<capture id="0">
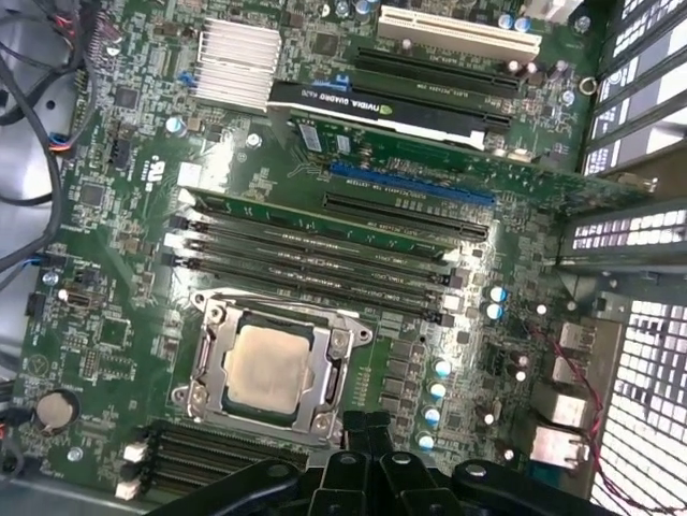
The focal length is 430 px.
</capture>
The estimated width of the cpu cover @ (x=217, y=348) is 8 cm.
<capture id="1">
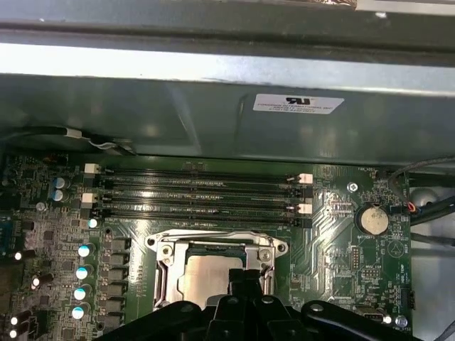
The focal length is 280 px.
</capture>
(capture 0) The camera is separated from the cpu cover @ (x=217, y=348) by 23 cm.
